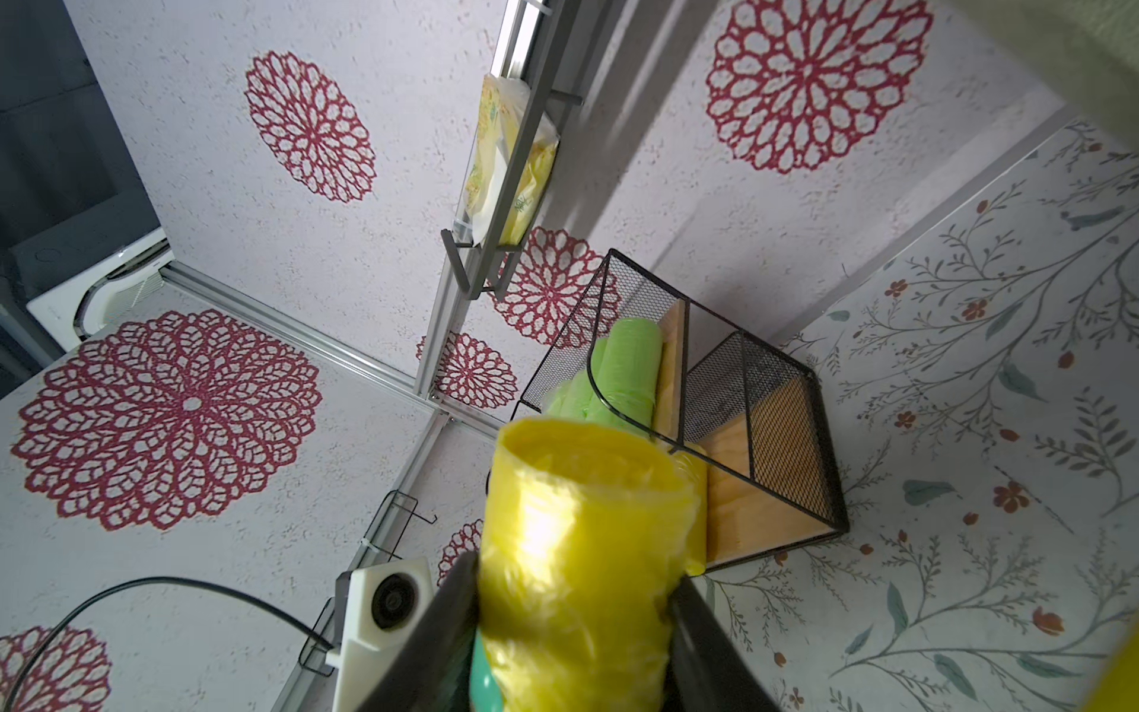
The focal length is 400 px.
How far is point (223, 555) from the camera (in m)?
0.607
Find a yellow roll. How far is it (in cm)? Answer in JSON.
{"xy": [591, 505], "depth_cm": 6.8}
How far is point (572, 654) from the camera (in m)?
0.071
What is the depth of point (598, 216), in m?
0.508
